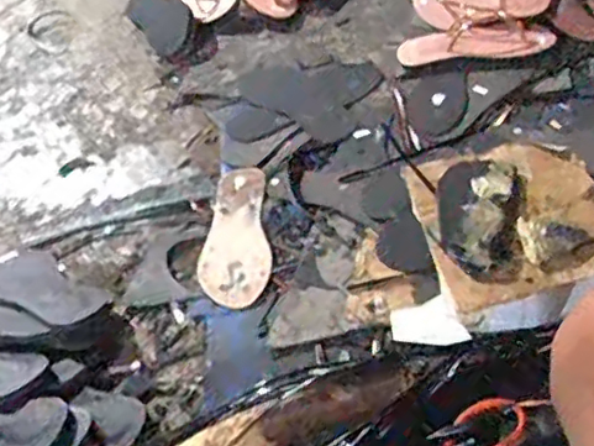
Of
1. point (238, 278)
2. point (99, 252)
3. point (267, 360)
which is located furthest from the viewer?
point (99, 252)

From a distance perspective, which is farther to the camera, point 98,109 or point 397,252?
point 98,109

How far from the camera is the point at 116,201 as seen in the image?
110.0cm

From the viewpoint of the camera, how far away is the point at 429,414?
2.364ft

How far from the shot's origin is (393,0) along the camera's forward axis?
51.34 inches

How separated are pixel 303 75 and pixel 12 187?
1.545 feet

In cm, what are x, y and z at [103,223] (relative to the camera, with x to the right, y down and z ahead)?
(-26.4, -0.3, 107.3)

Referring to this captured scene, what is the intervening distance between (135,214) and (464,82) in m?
0.526

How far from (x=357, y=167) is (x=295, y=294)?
0.216m

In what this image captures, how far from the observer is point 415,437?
71.7 centimetres

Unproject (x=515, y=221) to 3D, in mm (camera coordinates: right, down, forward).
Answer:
(235, 0, 747)

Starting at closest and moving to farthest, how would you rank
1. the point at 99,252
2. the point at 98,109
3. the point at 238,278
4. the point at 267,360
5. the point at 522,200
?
1. the point at 522,200
2. the point at 267,360
3. the point at 238,278
4. the point at 99,252
5. the point at 98,109

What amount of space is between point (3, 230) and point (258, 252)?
39.8 cm

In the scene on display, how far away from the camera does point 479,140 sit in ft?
3.234

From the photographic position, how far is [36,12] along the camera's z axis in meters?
1.504

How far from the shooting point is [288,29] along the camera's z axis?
1296mm

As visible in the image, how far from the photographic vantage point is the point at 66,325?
3.070ft

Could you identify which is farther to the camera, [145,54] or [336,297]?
[145,54]

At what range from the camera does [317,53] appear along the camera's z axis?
124.5 cm

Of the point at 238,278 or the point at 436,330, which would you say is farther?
the point at 238,278

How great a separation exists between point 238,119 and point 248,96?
5.8cm

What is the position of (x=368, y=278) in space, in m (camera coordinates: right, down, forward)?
(0.091, 0.068, 0.886)

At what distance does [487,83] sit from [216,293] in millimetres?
512
